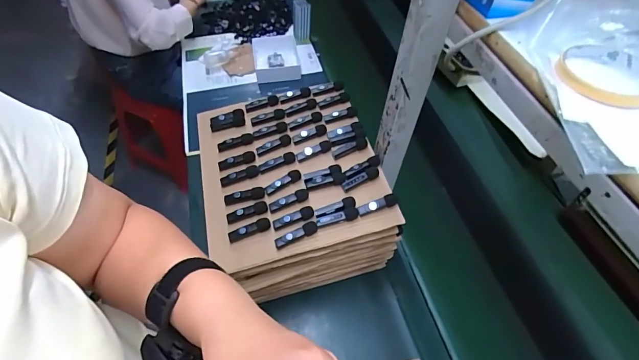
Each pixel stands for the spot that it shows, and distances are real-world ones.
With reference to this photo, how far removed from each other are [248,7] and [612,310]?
1.224 m

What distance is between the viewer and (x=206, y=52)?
1.055 m

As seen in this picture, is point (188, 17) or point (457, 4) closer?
point (457, 4)

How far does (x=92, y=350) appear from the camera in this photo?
0.221 metres

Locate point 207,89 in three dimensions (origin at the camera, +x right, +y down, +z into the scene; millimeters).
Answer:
(-316, -257, 1009)

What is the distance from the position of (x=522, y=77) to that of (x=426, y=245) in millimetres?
452

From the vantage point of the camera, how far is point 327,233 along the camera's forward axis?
0.539m

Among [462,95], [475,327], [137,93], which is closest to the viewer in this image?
[475,327]

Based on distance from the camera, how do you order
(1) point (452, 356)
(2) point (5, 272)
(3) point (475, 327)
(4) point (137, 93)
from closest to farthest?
(2) point (5, 272)
(1) point (452, 356)
(3) point (475, 327)
(4) point (137, 93)

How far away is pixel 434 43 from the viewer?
43.6cm

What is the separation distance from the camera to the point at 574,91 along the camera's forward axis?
30.3 centimetres

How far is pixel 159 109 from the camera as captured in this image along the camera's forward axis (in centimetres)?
132.3

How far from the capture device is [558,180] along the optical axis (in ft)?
2.710

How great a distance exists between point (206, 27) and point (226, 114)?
2.239 ft

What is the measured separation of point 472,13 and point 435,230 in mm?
472

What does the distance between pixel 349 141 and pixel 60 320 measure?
1.600 ft

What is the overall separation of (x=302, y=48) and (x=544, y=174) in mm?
740

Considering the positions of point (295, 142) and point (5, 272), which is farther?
point (295, 142)

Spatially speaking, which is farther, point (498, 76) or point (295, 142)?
point (295, 142)

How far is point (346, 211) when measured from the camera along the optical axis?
21.32 inches

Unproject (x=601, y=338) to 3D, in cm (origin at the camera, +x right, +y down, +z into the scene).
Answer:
(51.7, 29.1, 65.3)

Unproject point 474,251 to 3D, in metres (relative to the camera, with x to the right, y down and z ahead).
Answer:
(0.343, 0.159, 0.790)

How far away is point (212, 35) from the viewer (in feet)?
3.806
